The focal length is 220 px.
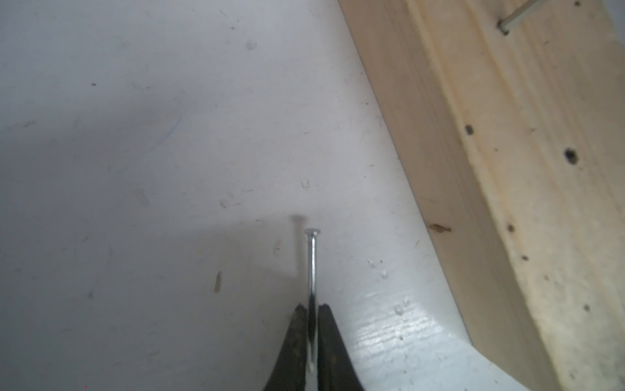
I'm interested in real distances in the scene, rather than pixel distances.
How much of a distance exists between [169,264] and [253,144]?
62 millimetres

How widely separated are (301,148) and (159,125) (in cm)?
6.6

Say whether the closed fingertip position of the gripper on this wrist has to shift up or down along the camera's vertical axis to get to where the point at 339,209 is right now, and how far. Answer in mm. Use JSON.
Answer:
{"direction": "up", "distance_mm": 42}

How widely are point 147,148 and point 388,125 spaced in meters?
0.12

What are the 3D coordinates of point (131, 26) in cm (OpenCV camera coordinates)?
(-8.6, -7.4, 10.5)

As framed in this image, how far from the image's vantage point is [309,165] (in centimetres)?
10.7

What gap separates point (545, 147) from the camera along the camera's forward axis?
7.5cm

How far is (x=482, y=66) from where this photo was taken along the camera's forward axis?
2.99 inches

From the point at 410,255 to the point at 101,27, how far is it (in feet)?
0.59

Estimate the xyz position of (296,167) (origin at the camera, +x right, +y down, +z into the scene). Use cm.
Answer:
(-0.7, -1.1, 10.6)

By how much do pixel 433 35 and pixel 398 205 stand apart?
0.07m

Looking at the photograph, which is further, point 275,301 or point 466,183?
point 275,301

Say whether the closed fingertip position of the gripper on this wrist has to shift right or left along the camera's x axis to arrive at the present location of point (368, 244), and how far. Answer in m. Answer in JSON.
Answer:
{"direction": "right", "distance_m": 0.028}

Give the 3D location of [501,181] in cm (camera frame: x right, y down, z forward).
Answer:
(6.3, -0.3, 7.3)

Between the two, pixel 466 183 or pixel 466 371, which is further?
pixel 466 371

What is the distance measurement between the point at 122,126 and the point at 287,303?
0.348 feet

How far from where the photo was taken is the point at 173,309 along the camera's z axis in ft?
0.31

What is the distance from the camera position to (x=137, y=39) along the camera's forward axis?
105 mm

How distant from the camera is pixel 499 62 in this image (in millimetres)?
77

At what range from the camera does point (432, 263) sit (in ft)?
0.36

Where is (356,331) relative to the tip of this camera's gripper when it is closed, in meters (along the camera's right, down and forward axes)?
(0.021, 0.010, 0.006)

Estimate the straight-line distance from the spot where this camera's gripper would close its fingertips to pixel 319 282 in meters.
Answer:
0.01

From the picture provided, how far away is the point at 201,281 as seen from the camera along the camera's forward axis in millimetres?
97

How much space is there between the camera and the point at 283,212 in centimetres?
10.3
